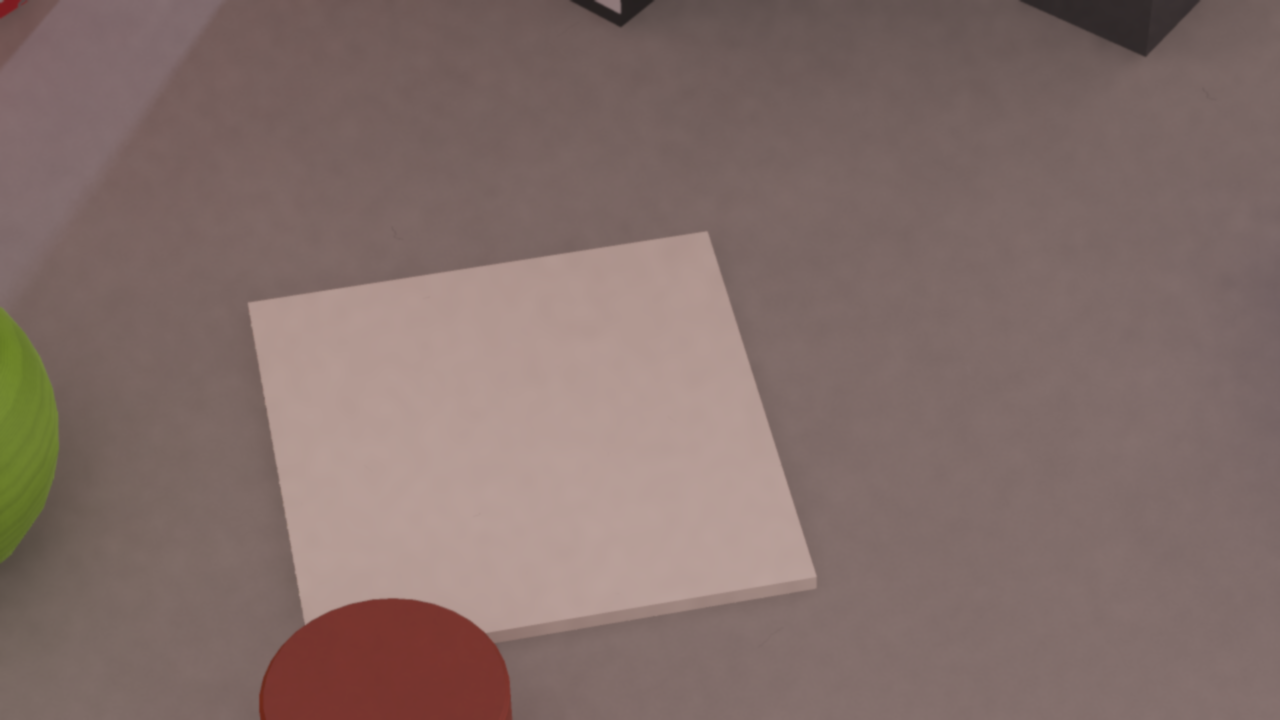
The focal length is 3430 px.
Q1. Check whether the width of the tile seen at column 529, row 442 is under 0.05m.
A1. No

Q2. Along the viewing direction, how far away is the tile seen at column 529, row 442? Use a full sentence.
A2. The estimated depth of the tile seen at column 529, row 442 from the camera is 0.744m.

